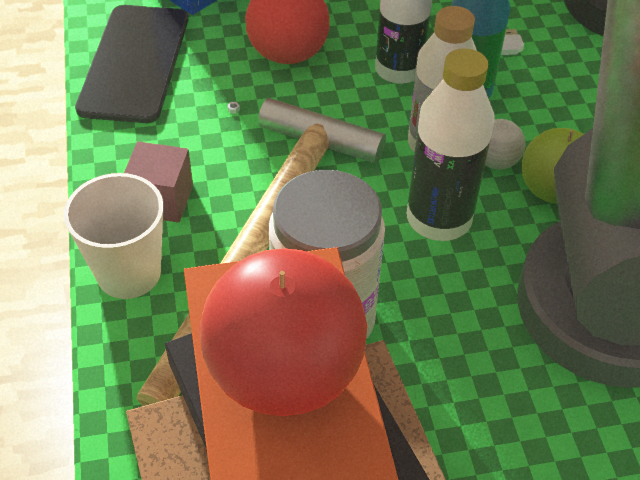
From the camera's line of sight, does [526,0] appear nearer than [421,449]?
No

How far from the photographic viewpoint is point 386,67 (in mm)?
870

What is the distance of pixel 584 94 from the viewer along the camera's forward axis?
0.87 metres

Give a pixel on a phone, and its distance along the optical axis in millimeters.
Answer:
(133, 64), 878 millimeters

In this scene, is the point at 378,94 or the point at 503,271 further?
the point at 378,94

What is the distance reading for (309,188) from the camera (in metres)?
0.62

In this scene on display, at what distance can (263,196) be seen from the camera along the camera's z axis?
0.76 metres

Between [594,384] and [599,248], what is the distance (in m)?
0.13

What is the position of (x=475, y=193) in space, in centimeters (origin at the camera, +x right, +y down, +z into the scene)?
(12.1, -3.6, 73.1)

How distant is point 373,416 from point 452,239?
312mm

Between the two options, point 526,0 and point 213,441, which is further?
point 526,0

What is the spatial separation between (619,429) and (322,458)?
288mm

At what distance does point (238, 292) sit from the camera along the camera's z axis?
432mm

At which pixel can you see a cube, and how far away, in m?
[164,174], 0.743 m

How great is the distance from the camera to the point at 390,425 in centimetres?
53.0

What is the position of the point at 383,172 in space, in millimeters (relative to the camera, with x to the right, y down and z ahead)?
(55, -58, 807)

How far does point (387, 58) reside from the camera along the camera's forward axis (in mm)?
862

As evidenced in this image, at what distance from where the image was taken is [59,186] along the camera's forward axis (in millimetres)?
2015

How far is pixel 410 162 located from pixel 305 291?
405 mm
